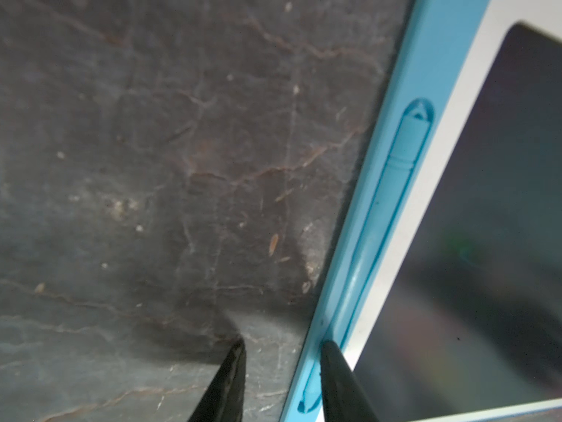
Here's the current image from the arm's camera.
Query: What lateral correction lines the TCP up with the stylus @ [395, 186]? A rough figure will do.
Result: About 3 centimeters right.
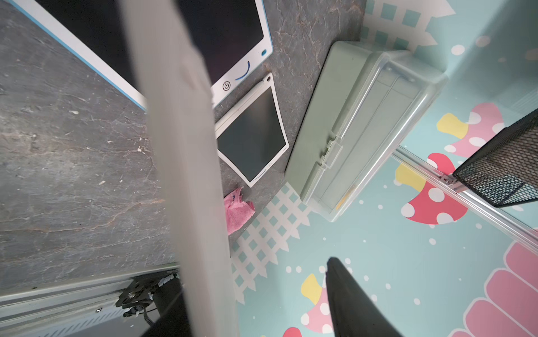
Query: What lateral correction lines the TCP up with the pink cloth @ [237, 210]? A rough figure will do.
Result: About 8 centimeters left.
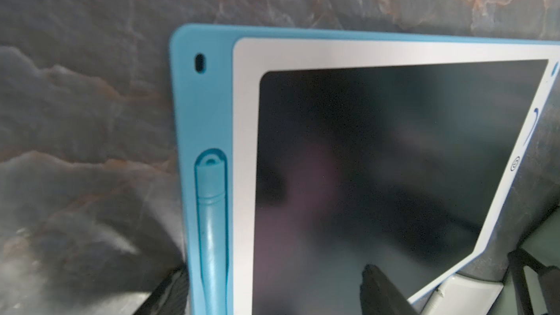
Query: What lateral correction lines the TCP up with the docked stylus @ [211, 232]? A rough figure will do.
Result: About 2 centimeters left.
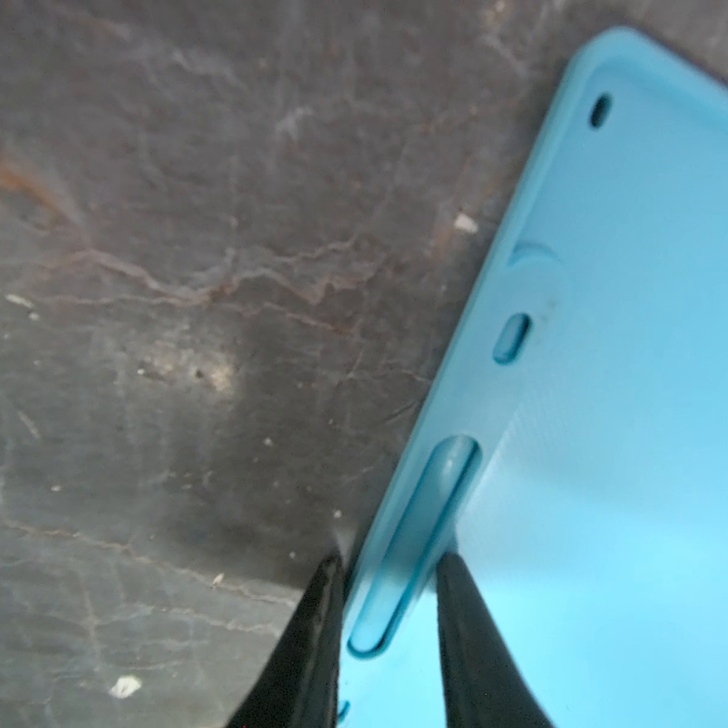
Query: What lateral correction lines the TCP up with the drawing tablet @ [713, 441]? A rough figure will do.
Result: About 7 centimeters right.
